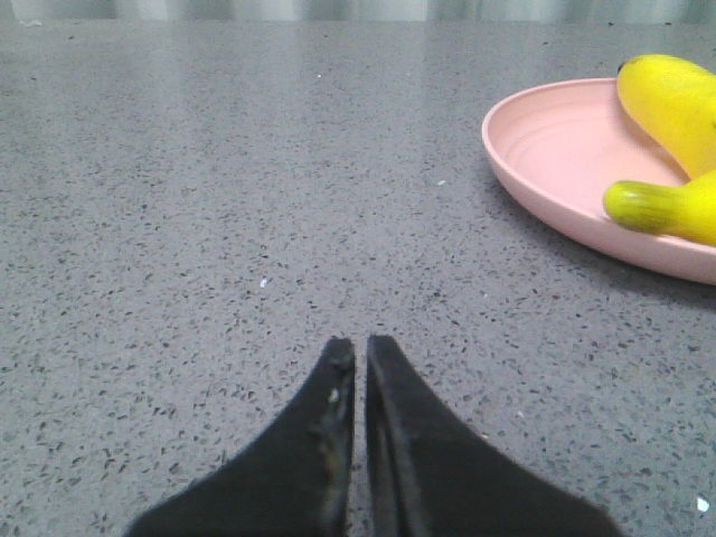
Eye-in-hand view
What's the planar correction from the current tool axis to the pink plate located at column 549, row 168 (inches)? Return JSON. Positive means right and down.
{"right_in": 4.1, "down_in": -0.3}

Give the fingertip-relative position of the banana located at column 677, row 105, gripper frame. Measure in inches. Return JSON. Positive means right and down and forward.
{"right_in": 6.3, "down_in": -1.6, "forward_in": 7.1}

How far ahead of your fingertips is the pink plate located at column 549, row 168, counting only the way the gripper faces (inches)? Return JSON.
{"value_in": 7.6}

